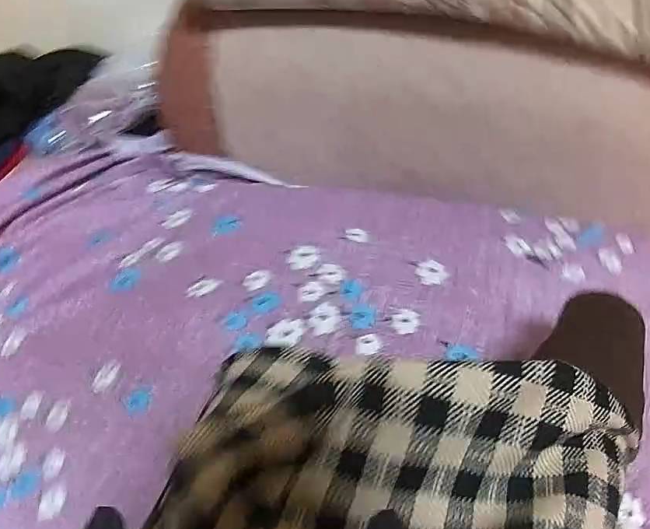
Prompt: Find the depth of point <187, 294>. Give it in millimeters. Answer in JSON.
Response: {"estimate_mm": 369}

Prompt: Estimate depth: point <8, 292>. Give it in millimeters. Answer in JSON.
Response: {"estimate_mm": 391}

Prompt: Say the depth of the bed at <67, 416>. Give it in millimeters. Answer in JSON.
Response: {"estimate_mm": 289}

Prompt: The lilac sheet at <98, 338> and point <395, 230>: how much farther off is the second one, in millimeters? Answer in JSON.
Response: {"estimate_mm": 73}

